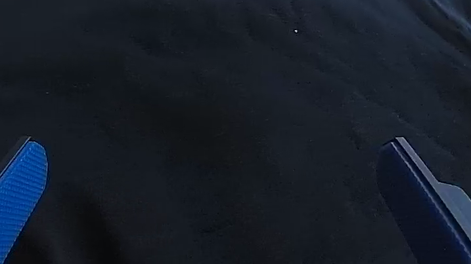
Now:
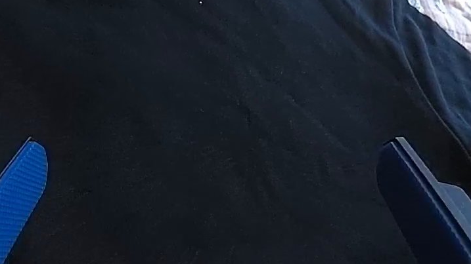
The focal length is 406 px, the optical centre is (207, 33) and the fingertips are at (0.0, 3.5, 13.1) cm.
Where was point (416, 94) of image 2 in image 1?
out of view
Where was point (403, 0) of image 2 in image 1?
out of view
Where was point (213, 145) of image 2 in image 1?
[327, 172]
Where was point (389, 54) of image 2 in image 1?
out of view
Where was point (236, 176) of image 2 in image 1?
[351, 200]
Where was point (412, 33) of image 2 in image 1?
out of view
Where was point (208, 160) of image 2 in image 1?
[323, 187]
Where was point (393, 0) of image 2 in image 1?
out of view
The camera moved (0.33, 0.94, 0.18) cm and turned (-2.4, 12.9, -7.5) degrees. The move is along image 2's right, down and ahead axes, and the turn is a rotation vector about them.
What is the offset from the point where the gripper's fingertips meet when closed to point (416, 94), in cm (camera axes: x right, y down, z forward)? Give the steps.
Match in image 1: out of view, so can't triangulate
Estimated depth: about 24.1 cm
Right of the camera: about 13.8 cm
Down from the camera: about 4.1 cm
Offset = (right, down, depth) - fingertips = (13.8, 4.1, 24.1) - (0.0, 3.5, 13.1) = (13.8, 0.6, 11.0) cm
Between the fingers? no
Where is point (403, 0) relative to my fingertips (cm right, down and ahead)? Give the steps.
Match in image 1: out of view, so can't triangulate
Estimated depth: about 30.5 cm
Right of the camera: about 16.1 cm
Down from the camera: about -2.7 cm
Offset = (right, down, depth) - fingertips = (16.1, -2.7, 30.5) - (0.0, 3.5, 13.1) = (16.1, -6.2, 17.4) cm
Between the fingers? no
